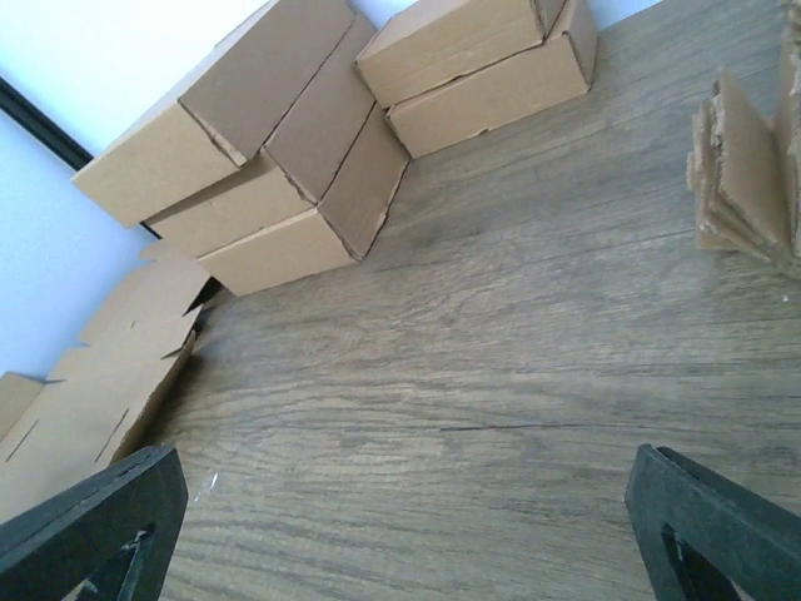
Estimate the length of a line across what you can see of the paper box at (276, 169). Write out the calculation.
Real size ≈ 24.0 cm
Edge pixels: (189, 254), (363, 86)
Apparent size = √((363 − 189)² + (254 − 86)²) = 242 px
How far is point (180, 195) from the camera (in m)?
0.407
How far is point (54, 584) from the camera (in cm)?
6.7
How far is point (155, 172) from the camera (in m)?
0.389
